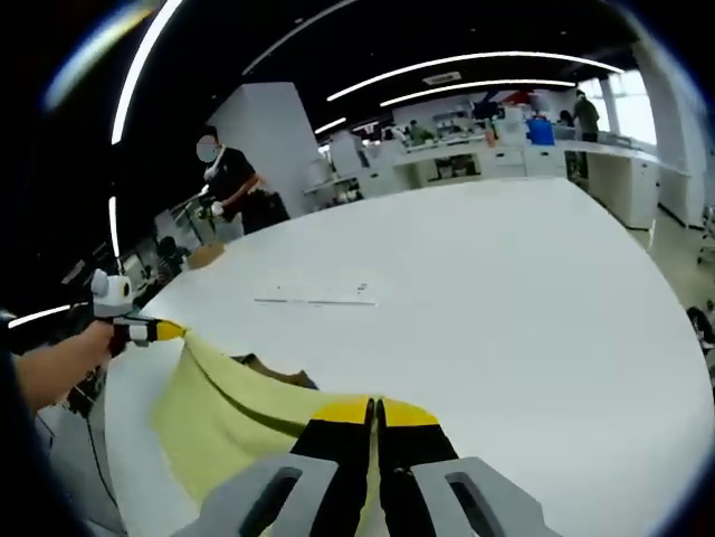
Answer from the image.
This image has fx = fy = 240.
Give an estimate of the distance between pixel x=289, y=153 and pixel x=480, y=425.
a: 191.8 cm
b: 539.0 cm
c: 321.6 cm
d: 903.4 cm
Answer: c
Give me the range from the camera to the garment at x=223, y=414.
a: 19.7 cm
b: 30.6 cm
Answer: a
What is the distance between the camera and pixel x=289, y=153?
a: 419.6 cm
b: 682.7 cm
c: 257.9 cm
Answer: c
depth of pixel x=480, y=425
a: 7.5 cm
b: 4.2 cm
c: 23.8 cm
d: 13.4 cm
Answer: d
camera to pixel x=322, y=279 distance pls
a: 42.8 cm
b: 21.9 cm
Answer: a
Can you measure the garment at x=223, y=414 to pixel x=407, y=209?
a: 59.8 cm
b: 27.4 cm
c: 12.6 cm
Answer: a
